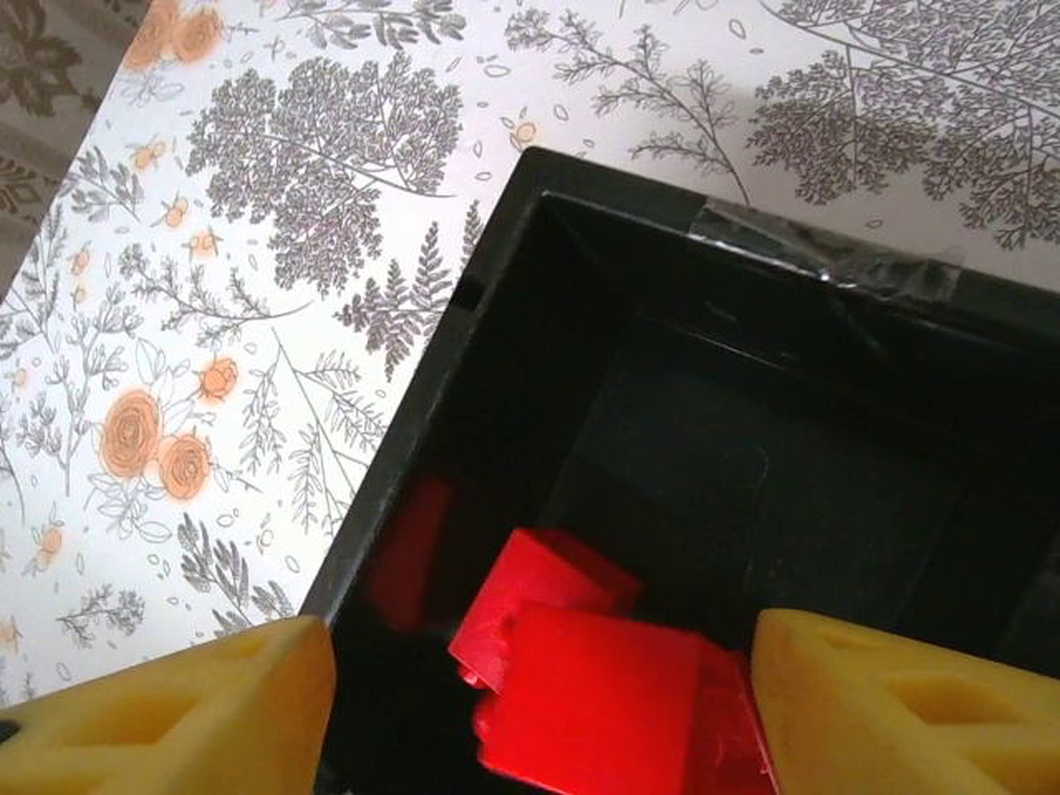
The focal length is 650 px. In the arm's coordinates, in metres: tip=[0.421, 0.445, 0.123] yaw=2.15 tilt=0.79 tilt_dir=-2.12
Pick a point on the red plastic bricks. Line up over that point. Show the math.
Red plastic bricks: pixel (597, 698)
Spot straight below the gripper: (630, 619)
Gap right in the image ≈ -0.004 m
Gap up in the image ≈ -0.014 m
Image right, in the arm's axes = (cos(yaw), sin(yaw)) = (cos(2.15), sin(2.15)) = (-0.547, 0.837)
Image up, in the arm's axes = (-sin(yaw), cos(yaw)) = (-0.837, -0.547)
Move = gap right × image right + gap up × image up = -0.004 × (-0.547, 0.837) + (-0.014) × (-0.837, -0.547) = (0.014, 0.004) m
Goal = tip + move = (0.421, 0.445) + (0.014, 0.004) = (0.435, 0.449) m
Length of the move = √(0.014² + 0.004²) = 0.015 m
Lined up to begin with (within 0.02 m)? 0.015 < 0.02, so yes
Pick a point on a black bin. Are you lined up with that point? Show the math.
Black bin: pixel (482, 366)
Spot straight below the gripper: (630, 619)
Gap right in the image ≈ -0.025 m
Gap up in the image ≈ 0.053 m
Image right, in the arm's axes = (cos(yaw), sin(yaw)) = (cos(2.15), sin(2.15)) = (-0.547, 0.837)
Image up, in the arm's axes = (-sin(yaw), cos(yaw)) = (-0.837, -0.547)
Move = gap right × image right + gap up × image up = -0.025 × (-0.547, 0.837) + 0.053 × (-0.837, -0.547) = (-0.031, -0.050) m
Goal = tip + move = (0.421, 0.445) + (-0.031, -0.050) = (0.390, 0.395) m
Length of the move = √((-0.031)² + (-0.050)²) = 0.059 m
Lined up (within 0.02 m)? 0.059 ≥ 0.02, so no
